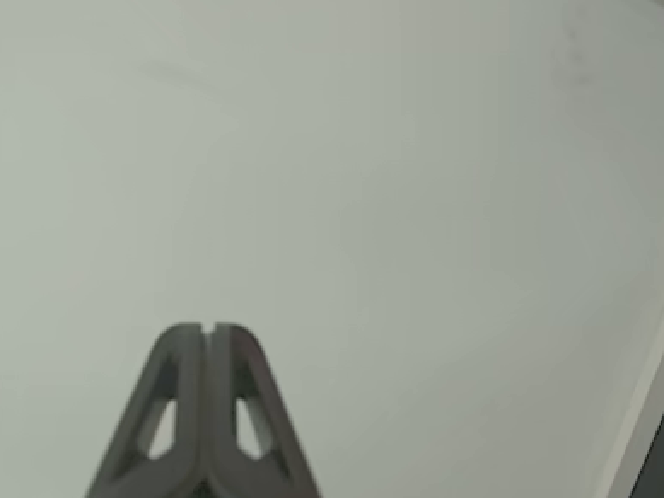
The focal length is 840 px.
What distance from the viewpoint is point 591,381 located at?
0.684m

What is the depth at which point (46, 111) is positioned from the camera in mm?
525

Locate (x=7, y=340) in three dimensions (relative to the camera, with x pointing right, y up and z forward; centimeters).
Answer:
(-23.2, -6.6, 57.3)

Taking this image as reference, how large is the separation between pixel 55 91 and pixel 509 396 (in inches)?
16.33

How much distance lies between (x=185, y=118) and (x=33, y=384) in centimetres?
22.7

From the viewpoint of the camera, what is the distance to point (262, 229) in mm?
584

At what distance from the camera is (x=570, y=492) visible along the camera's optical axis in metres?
0.734

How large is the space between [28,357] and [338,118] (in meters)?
0.278

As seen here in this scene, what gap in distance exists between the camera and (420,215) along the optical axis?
0.597m

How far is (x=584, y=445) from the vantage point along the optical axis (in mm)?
713

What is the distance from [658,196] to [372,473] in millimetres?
305

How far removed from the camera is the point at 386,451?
2.260 feet

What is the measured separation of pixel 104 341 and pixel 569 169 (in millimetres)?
350

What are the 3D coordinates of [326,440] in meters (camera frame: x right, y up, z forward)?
(-0.006, -0.154, 0.675)

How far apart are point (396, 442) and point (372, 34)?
1.082 ft

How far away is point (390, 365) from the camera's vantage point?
651 millimetres

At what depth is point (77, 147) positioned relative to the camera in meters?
0.538

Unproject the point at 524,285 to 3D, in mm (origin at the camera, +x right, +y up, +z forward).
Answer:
(138, -27, 635)
